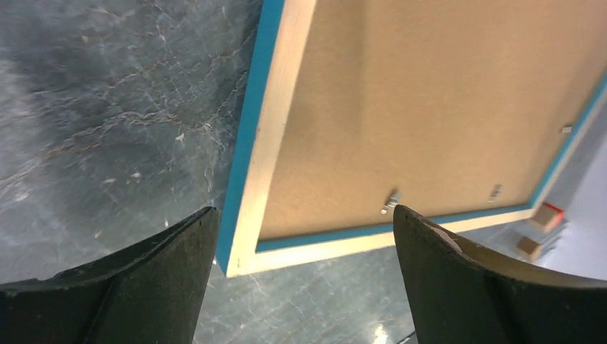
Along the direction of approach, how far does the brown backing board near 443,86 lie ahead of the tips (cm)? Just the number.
10
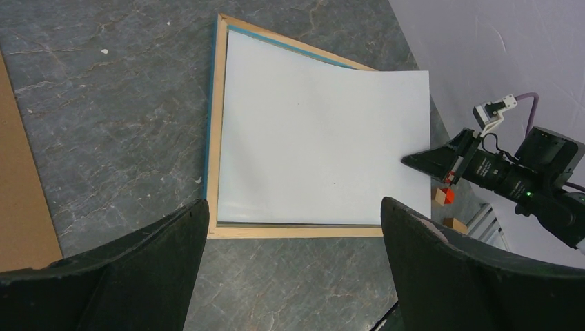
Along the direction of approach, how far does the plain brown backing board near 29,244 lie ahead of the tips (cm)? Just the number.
5
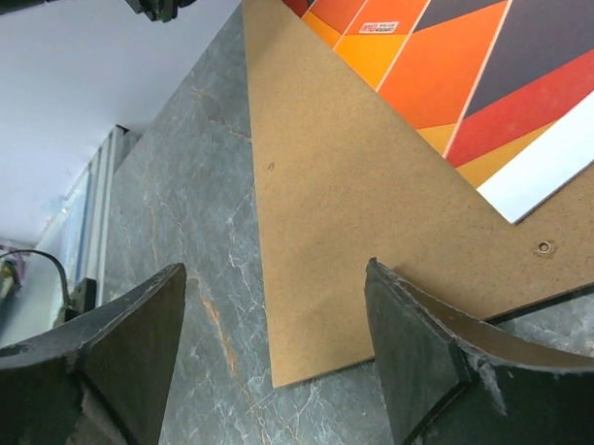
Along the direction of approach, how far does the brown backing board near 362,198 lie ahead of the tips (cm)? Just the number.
4
